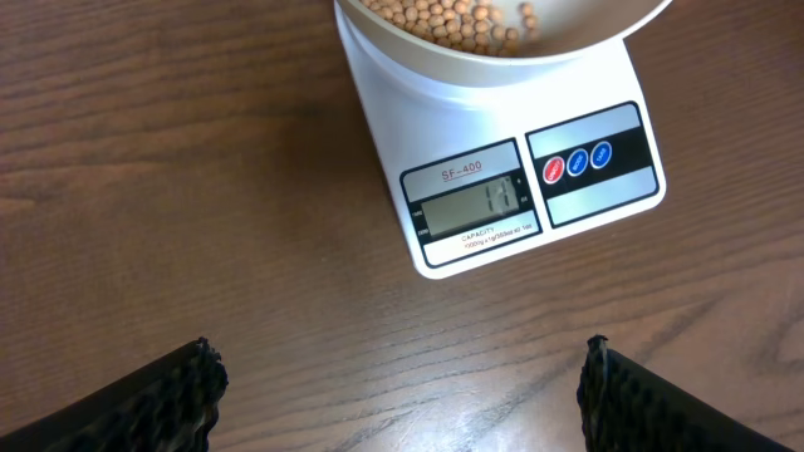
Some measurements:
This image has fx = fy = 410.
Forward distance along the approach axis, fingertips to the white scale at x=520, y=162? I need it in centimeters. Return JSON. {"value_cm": 14.6}
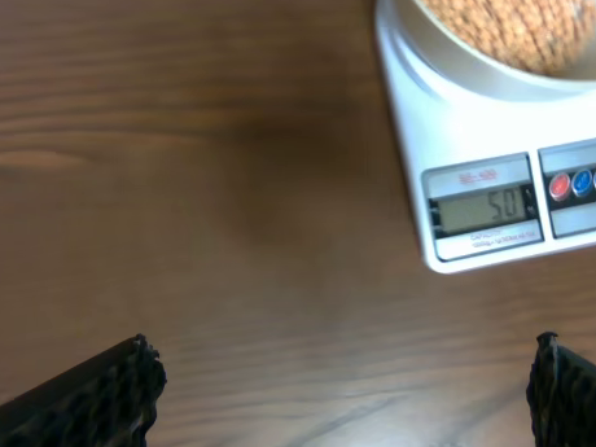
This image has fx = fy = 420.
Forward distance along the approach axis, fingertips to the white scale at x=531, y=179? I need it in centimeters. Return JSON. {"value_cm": 16.7}
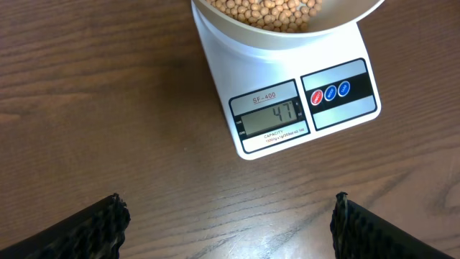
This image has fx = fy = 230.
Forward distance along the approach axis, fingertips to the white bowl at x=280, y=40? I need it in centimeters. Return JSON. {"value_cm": 9.1}
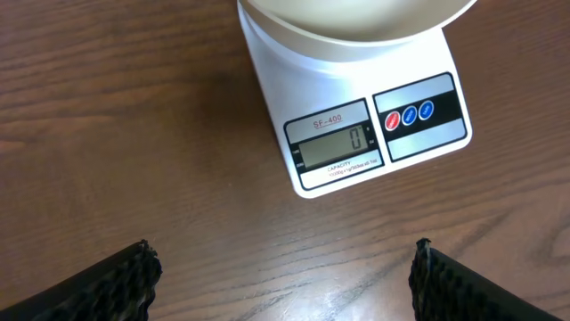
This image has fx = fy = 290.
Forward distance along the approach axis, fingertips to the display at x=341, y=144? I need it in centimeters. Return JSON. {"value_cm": 13.6}
